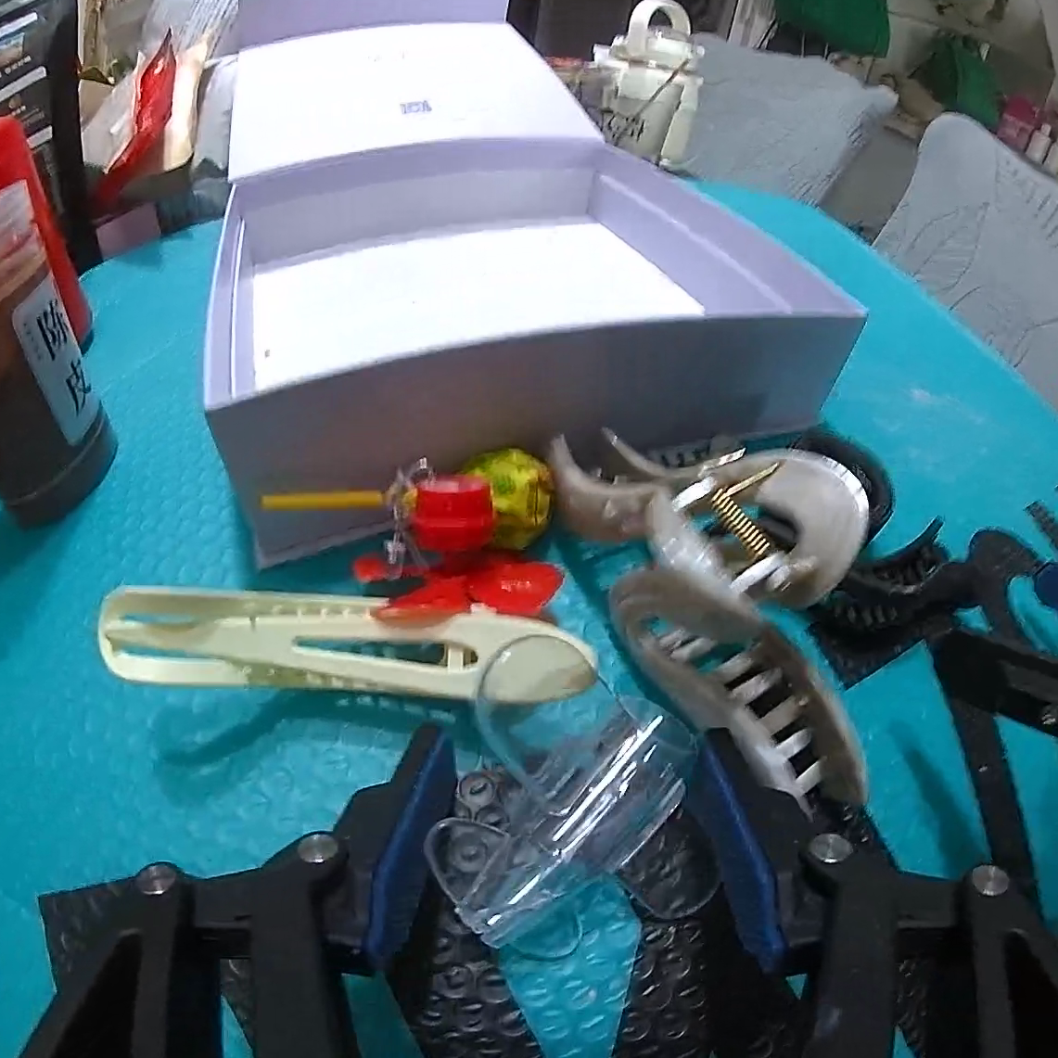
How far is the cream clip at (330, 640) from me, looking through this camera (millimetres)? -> Depth: 119 millimetres.
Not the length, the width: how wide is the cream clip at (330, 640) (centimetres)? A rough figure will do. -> About 2 centimetres, judging by the image.
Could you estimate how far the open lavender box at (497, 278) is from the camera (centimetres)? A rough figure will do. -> That's 25 centimetres.
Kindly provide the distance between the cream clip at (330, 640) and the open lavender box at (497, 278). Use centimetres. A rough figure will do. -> It's about 21 centimetres.
